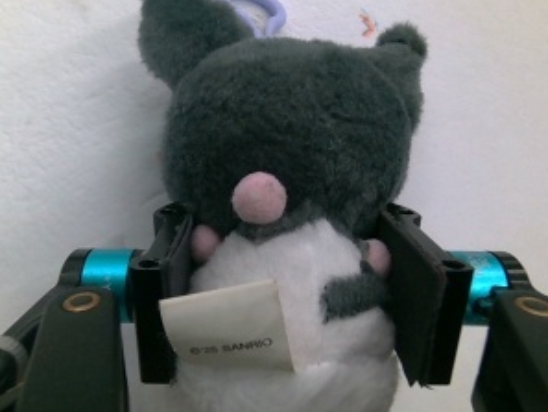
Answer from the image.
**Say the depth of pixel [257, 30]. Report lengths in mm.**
It's about 153 mm away.

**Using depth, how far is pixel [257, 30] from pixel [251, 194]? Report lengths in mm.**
~98 mm

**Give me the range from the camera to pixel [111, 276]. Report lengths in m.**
I'd estimate 0.077 m.

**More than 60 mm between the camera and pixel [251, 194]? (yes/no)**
yes

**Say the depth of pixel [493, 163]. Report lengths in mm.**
The camera is 161 mm from pixel [493, 163].

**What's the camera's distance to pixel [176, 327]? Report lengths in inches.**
2.7 in.

